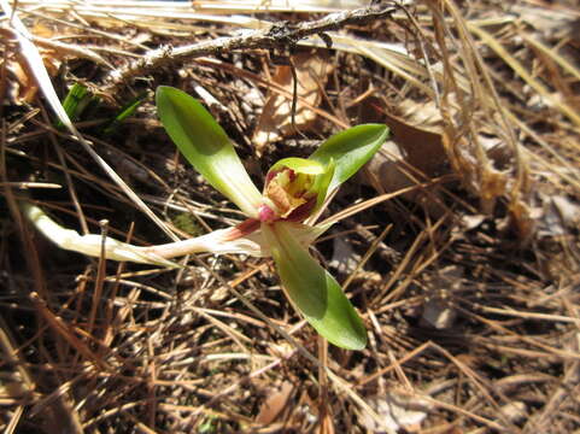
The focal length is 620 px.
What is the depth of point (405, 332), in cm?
20.3
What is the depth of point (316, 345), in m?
0.19
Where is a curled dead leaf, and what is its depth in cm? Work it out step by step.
Position in the image: (282, 104)
Edge pixels: (257, 152), (324, 51)
Size in pixels = √((324 - 257)² + (152 - 51)²) = 121 px
Physical size ≈ 3.9 cm
Distance from the camera = focal length · physical size / size in pixels = 620 · 3.9 / 121 = 20.0 cm
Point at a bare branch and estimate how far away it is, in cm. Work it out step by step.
Position in the image: (245, 42)
Edge pixels: (105, 78), (394, 6)
Size in pixels = √((394 - 105)² + (78 - 6)²) = 298 px
Physical size ≈ 7.7 cm
Distance from the camera = focal length · physical size / size in pixels = 620 · 7.7 / 298 = 16.0 cm
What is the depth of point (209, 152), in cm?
15.7
